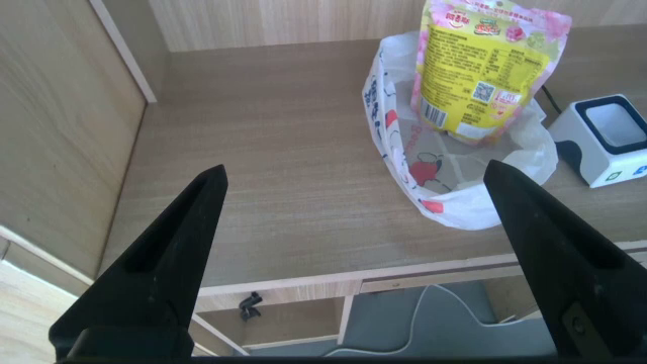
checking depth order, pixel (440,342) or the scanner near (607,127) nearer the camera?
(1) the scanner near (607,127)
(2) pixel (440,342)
(1) the scanner near (607,127)
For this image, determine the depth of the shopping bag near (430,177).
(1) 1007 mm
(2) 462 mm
(2) 462 mm
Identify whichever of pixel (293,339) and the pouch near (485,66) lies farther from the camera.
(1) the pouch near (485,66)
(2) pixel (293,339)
(2) pixel (293,339)
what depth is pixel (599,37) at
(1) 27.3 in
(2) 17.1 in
(1) 27.3 in
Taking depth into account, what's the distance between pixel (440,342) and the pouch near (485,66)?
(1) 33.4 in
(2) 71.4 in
(1) 33.4 in
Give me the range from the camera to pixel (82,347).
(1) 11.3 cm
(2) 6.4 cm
(2) 6.4 cm
